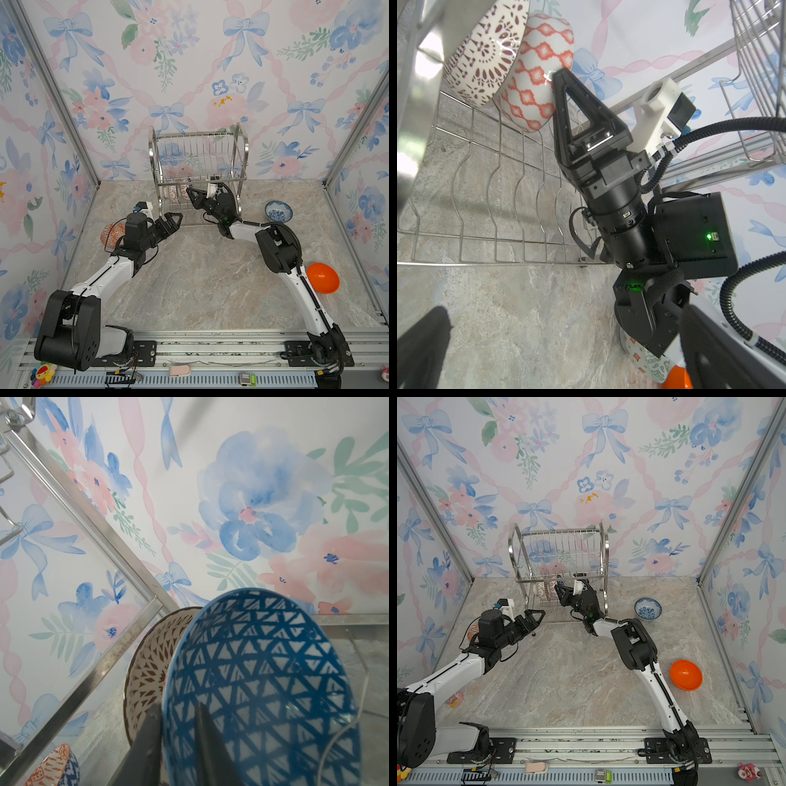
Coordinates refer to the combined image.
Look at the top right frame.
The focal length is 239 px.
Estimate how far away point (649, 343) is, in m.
0.25
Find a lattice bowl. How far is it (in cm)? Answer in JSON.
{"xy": [536, 73], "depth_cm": 21.6}
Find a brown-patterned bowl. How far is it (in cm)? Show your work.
Pixel: (488, 47)
Endpoints: (457, 95), (529, 5)
Apparent size = √((529 − 457)² + (95 − 5)²) = 115 px
Physical size ≈ 9.3 cm
Distance = focal length × physical size ÷ apparent size = 239 × 9.3 ÷ 115 = 19.3 cm
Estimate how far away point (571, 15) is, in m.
0.39
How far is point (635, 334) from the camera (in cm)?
25.0
